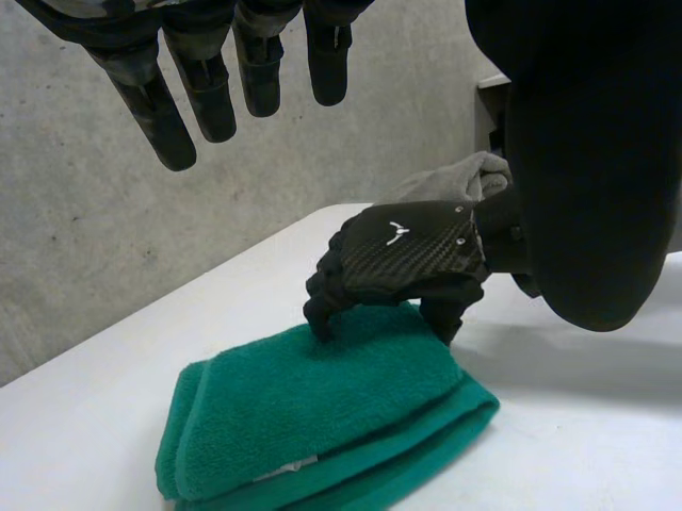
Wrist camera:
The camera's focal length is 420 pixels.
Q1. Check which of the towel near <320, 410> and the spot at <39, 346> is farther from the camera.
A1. The spot at <39, 346>.

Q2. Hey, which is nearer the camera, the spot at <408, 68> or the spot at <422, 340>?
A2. The spot at <422, 340>.

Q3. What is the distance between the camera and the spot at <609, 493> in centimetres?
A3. 22.7 cm.

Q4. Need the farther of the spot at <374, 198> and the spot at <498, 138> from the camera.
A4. The spot at <498, 138>.

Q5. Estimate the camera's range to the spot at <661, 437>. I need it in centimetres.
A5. 24.8 cm.

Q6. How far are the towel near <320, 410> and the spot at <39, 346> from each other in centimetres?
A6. 50.6 cm.

